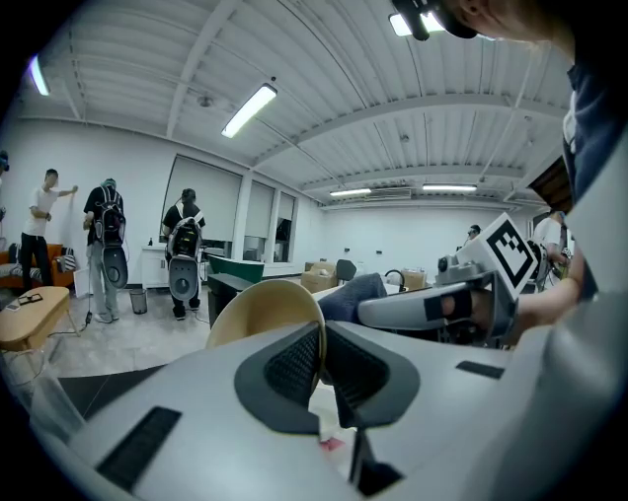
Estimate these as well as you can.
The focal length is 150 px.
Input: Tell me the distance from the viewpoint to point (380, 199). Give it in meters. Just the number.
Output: 4.12
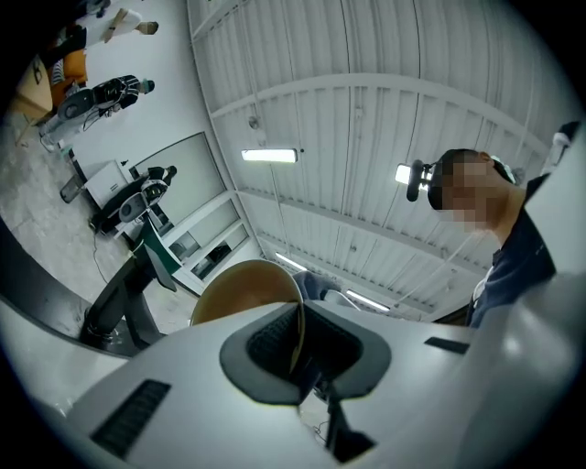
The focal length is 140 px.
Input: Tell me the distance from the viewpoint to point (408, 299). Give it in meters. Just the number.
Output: 2.66
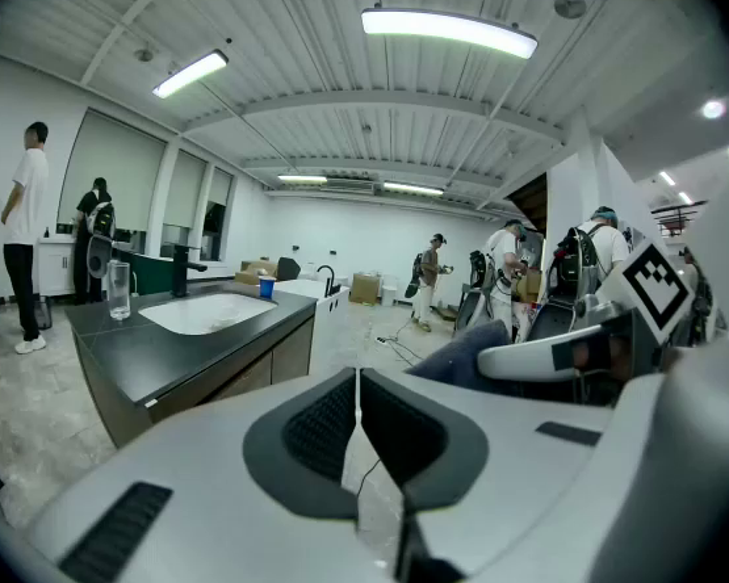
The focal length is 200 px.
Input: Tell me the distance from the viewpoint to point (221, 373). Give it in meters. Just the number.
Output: 0.33
